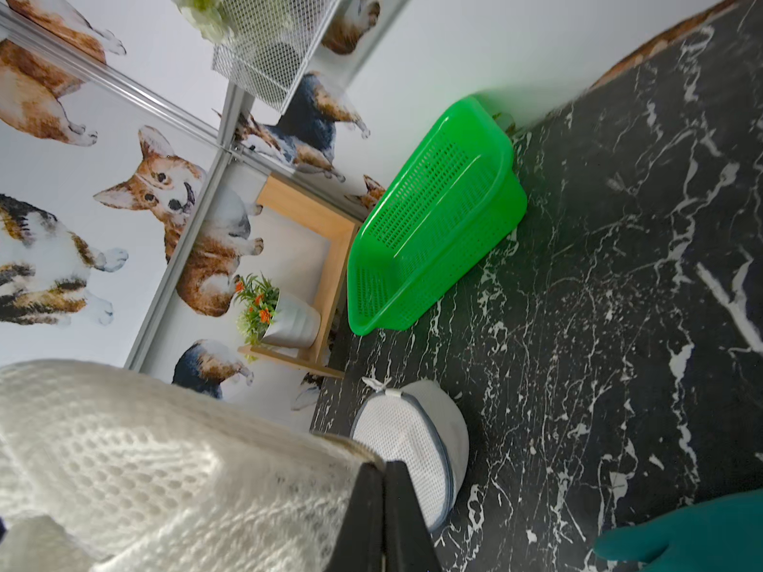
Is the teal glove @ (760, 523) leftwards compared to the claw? no
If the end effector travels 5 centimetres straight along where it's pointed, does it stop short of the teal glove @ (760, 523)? yes
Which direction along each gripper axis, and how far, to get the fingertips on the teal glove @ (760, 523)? 23.5 centimetres to the right; 12.3 centimetres down; 6.1 centimetres forward
